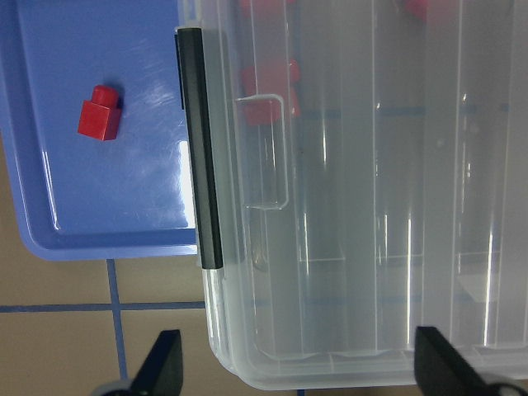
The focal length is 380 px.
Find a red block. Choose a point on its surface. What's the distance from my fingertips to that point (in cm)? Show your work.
Where the fingertips would meet: pixel (295, 336), depth: about 16.0 cm
Red block: pixel (100, 113), depth: about 40.4 cm
Forward = object depth - fingertip depth = 40.4 - 16.0 = 24.4 cm
Right of the fingertips: about -18.8 cm
Down from the fingertips: about -14.8 cm
Total distance = sqrt(forward^2 + right^2 + down^2) = sqrt(24.4^2 + (-18.8)^2 + (-14.8)^2) = 34.2 cm
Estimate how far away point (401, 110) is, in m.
0.425
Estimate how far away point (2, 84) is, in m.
0.403
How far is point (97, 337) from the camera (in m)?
0.493
